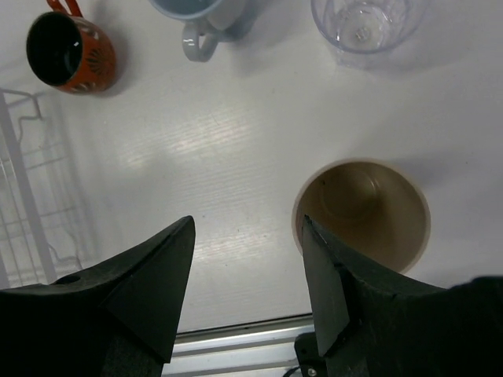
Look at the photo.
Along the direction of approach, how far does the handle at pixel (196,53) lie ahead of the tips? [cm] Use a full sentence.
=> The forward offset of the handle at pixel (196,53) from the gripper's fingertips along the gripper's pointing direction is 17.3 centimetres.
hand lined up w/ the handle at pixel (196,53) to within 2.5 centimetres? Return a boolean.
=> False
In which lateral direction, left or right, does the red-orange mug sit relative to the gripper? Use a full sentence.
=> With the gripper as reference, the red-orange mug sits to the left.
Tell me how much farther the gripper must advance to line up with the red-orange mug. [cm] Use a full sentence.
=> The along-axis distance from the fingertips to the red-orange mug works out to 26.7 centimetres.
